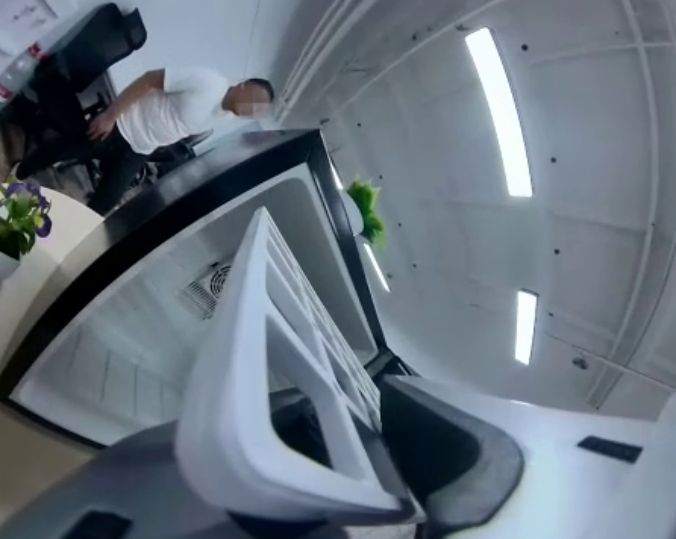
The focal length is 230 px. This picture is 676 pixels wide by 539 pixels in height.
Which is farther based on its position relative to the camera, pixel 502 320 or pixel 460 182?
pixel 502 320

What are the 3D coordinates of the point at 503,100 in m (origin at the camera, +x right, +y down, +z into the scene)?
(1.061, -1.123, 1.060)

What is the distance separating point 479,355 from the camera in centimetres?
363.9

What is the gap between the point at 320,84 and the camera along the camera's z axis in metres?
3.243

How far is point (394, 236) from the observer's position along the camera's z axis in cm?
494.3

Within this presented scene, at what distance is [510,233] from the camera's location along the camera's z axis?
248.3 cm

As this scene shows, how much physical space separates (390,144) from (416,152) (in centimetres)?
53.7

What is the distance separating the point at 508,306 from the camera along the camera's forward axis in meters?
3.112

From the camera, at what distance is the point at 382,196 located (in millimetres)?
4436

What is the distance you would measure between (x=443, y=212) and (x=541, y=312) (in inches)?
84.86

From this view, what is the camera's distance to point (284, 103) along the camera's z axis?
3.461m

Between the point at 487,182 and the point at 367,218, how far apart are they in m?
2.811

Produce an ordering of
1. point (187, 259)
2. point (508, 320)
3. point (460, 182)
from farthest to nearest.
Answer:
1. point (508, 320)
2. point (460, 182)
3. point (187, 259)

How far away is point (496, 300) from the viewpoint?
331.0 centimetres

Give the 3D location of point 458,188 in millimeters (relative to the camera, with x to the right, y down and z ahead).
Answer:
(1668, -1147, 2826)

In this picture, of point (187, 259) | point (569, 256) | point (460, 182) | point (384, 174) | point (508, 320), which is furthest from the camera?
point (384, 174)

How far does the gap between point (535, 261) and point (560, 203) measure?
2.886ft

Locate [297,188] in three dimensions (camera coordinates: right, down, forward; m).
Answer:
(-0.040, -0.079, 0.216)

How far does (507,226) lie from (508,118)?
176.8cm

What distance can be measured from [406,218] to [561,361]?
3.673 meters

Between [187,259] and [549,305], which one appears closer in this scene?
[187,259]

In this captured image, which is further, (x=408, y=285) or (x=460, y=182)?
(x=408, y=285)

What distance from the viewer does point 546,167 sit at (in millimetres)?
1638
